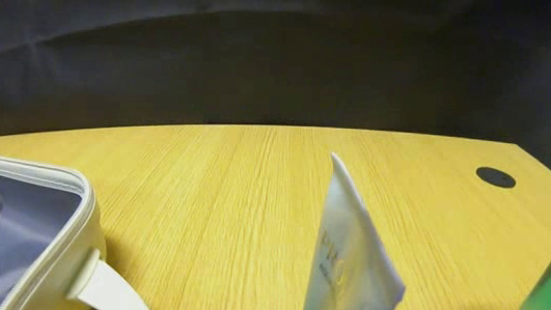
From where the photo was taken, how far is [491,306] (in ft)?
0.50

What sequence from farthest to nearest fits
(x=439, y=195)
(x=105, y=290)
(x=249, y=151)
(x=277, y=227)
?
1. (x=249, y=151)
2. (x=439, y=195)
3. (x=277, y=227)
4. (x=105, y=290)

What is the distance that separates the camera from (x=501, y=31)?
35.8 cm

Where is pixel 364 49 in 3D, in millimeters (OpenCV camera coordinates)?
(108, -159, 396)

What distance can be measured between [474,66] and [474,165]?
170 millimetres

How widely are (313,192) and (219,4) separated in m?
0.29

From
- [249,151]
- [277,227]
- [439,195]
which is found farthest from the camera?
[249,151]

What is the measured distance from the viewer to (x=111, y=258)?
0.21 m

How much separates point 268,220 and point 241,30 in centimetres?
28.1

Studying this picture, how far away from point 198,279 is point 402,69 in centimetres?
37.5

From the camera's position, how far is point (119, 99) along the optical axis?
438 mm

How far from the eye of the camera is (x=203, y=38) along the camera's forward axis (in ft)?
1.31

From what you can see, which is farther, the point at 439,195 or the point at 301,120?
the point at 301,120

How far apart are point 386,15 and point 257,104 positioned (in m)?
0.21

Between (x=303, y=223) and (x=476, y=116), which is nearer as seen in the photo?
(x=303, y=223)

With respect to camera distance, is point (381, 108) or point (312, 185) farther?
point (381, 108)

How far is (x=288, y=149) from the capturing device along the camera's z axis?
37.4 cm

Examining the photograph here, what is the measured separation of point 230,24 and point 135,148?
0.21 meters

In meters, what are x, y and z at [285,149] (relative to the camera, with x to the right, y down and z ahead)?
(0.011, -0.007, 0.374)

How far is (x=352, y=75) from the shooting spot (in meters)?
0.41

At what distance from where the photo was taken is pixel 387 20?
0.37 meters

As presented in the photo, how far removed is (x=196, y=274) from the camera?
0.19 meters

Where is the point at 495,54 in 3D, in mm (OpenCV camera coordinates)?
(301, -181, 376)
